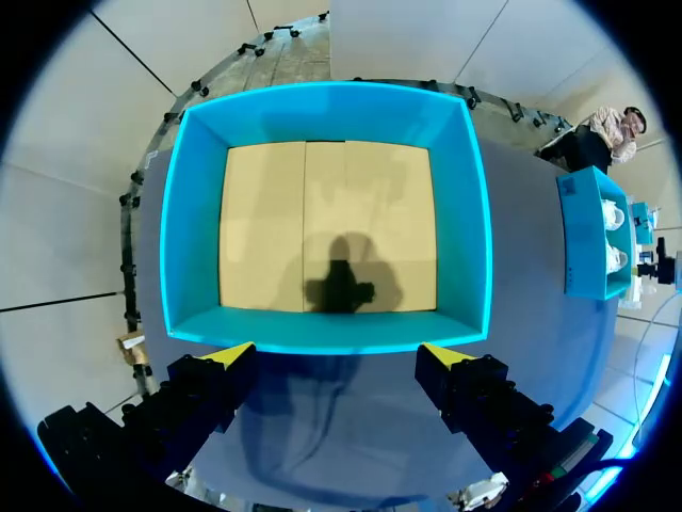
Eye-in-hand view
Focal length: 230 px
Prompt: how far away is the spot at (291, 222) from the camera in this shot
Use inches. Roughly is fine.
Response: Roughly 13 in.

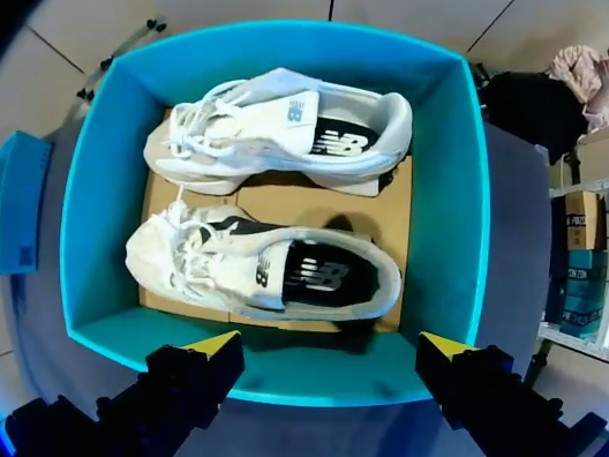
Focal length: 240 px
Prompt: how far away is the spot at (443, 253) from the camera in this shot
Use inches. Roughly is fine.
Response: Roughly 8 in.

